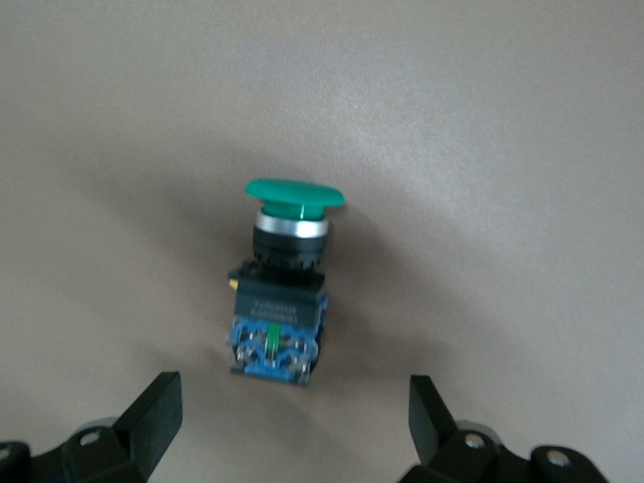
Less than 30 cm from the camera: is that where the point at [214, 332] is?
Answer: yes
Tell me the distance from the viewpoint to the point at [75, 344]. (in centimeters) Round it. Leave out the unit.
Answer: 19
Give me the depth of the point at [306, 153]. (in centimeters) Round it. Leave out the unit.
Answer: 17
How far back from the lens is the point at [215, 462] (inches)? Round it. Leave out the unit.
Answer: 8
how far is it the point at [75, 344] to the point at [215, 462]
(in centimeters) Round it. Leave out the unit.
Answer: 9
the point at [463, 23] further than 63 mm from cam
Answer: yes
